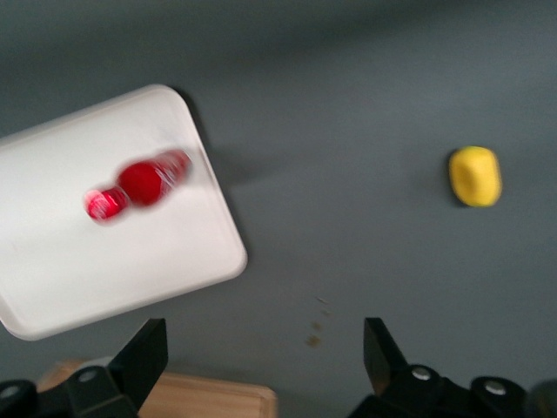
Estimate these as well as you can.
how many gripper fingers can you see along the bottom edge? two fingers
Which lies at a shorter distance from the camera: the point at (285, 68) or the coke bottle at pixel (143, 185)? the coke bottle at pixel (143, 185)
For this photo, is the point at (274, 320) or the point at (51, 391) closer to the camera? the point at (51, 391)
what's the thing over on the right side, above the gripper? It's a small yellow rounded block-like object.
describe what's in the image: A white tray holding a blurry red bottle-shaped item sits on a grey surface, with a small yellow object off to the right and black gripper fingers and a piece of wood at the bottom.
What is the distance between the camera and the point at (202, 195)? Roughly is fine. around 0.44 meters
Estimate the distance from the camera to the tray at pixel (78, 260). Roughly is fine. around 0.47 meters
